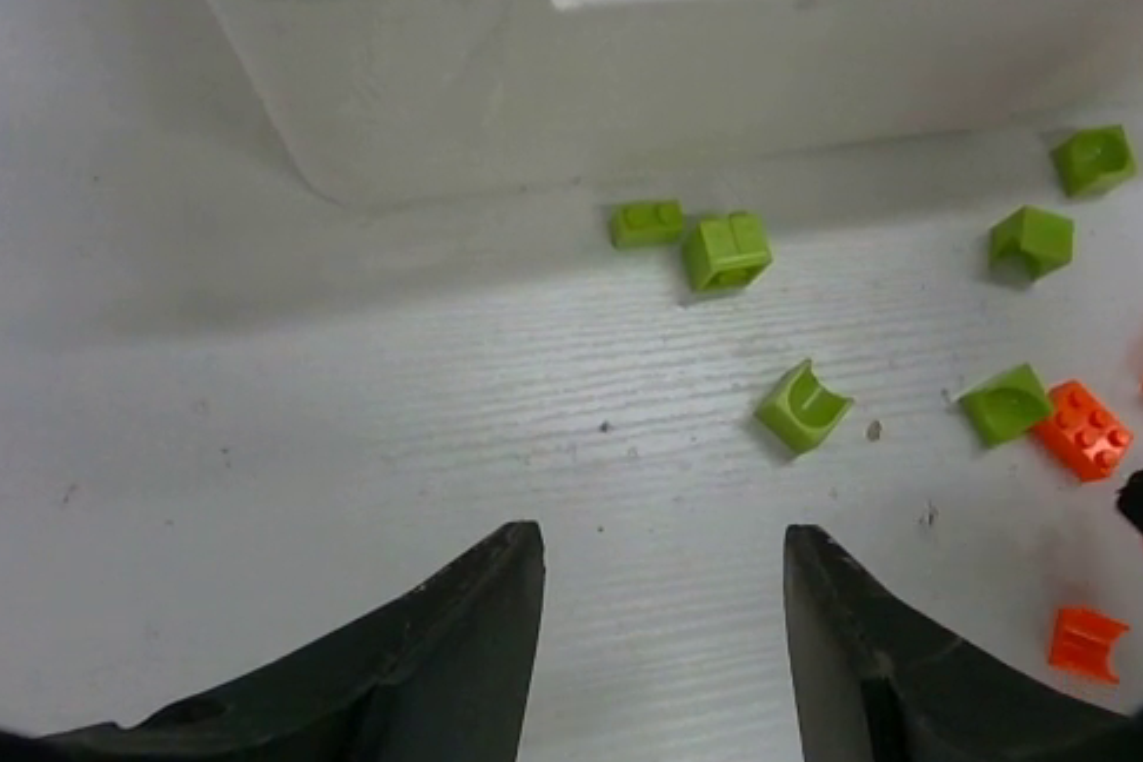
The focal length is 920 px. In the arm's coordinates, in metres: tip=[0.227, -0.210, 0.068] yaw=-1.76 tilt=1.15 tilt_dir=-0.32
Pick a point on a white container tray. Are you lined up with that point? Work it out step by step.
White container tray: pixel (683, 17)
Where the gripper would land if it went straight down: (602, 581)
Error right in the picture ≈ -0.002 m
Error up in the picture ≈ 0.090 m
Picture right, in the arm's axes = (cos(yaw), sin(yaw)) = (cos(-1.76), sin(-1.76)) = (-0.188, -0.982)
Picture up, in the arm's axes = (-sin(yaw), cos(yaw)) = (0.982, -0.188)
Move = error right × picture right + error up × picture up = -0.002 × (-0.188, -0.982) + 0.090 × (0.982, -0.188) = (0.089, -0.015) m
Target = tip + move = (0.227, -0.210) + (0.089, -0.015) = (0.316, -0.225) m
Distance to move = √(0.089² + (-0.015)²) = 0.090 m
Lined up (within 0.02 m)? 0.090 ≥ 0.02, so no
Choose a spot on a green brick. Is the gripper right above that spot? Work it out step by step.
Green brick: pixel (1012, 405)
Where the gripper would land if it went straight down: (602, 581)
Error right in the picture ≈ 0.107 m
Error up in the picture ≈ 0.048 m
Picture right, in the arm's axes = (cos(yaw), sin(yaw)) = (cos(-1.76), sin(-1.76)) = (-0.188, -0.982)
Picture up, in the arm's axes = (-sin(yaw), cos(yaw)) = (0.982, -0.188)
Move = error right × picture right + error up × picture up = 0.107 × (-0.188, -0.982) + 0.048 × (0.982, -0.188) = (0.027, -0.114) m
Target = tip + move = (0.227, -0.210) + (0.027, -0.114) = (0.254, -0.324) m
Distance to move = √(0.027² + (-0.114)²) = 0.117 m
Lined up (within 0.02 m)? 0.117 ≥ 0.02, so no
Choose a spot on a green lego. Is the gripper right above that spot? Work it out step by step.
Green lego: pixel (803, 412)
Where the gripper would land if it went straight down: (602, 581)
Error right in the picture ≈ 0.046 m
Error up in the picture ≈ 0.040 m
Picture right, in the arm's axes = (cos(yaw), sin(yaw)) = (cos(-1.76), sin(-1.76)) = (-0.188, -0.982)
Picture up, in the arm's axes = (-sin(yaw), cos(yaw)) = (0.982, -0.188)
Move = error right × picture right + error up × picture up = 0.046 × (-0.188, -0.982) + 0.040 × (0.982, -0.188) = (0.031, -0.053) m
Target = tip + move = (0.227, -0.210) + (0.031, -0.053) = (0.258, -0.263) m
Distance to move = √(0.031² + (-0.053)²) = 0.061 m
Lined up (within 0.02 m)? 0.061 ≥ 0.02, so no
